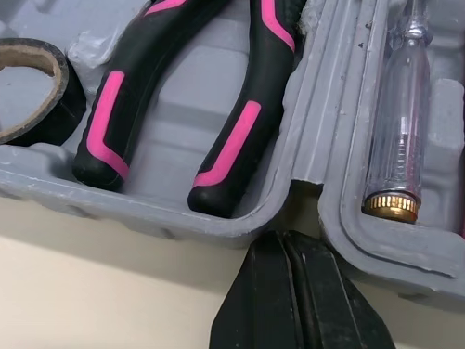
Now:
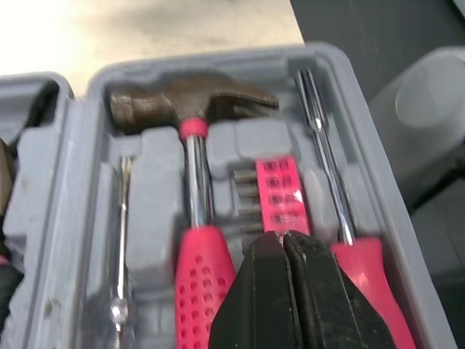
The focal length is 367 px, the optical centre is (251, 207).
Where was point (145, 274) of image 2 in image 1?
[450, 3]
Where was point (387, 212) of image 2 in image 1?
out of view
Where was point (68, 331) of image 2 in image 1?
[381, 14]
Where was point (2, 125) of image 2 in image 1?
out of view
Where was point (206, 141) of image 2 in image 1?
out of view
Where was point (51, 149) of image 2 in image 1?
out of view
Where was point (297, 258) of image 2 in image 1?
on the gripper
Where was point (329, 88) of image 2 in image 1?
out of view
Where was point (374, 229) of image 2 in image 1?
out of view
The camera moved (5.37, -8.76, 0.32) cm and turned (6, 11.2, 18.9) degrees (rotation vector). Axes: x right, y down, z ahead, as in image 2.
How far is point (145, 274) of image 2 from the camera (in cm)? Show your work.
Same point in image 1: (450, 3)
Lens distortion: small
With the camera's turn undone = (450, 3) rotated by (-6, -11.2, -18.9) degrees = (298, 25)
Shift in y = 25 − 274 = -249 px
Pixels from centre = 25 − 207 = -182 px
Depth = (focal length × move down − pixels from centre × move ahead) / shift = (367 × (-8.76) − (-182) × 0.32) / (-249) = (-3214.92 − (-58.24)) / (-249) = -3156.68 / (-249) = 12.7 cm
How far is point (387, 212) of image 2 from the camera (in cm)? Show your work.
Same point in image 1: out of view, so can't triangulate
Depth by eye ≈ 13.3 cm
